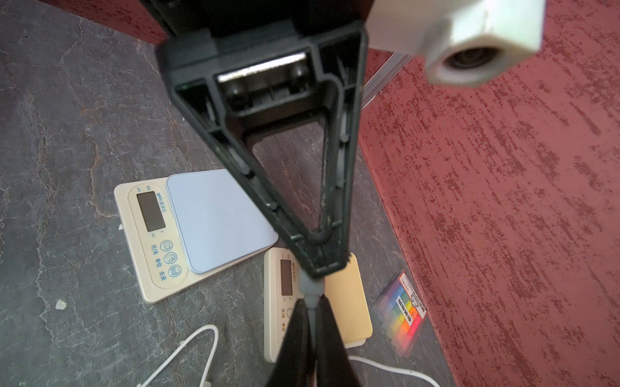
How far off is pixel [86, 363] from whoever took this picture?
19.5cm
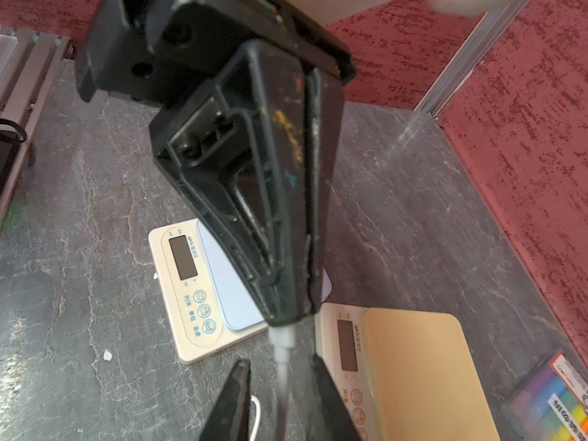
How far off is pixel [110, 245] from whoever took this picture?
32.7cm
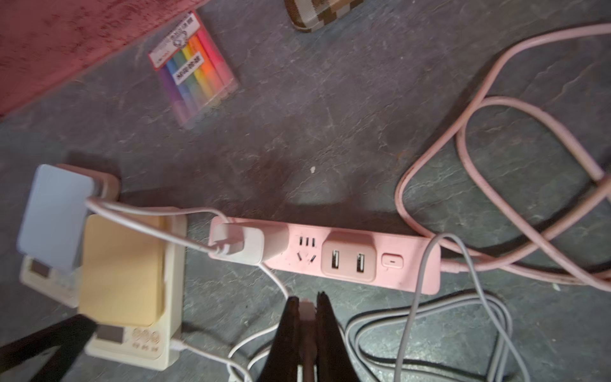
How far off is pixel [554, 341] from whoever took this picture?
17.7cm
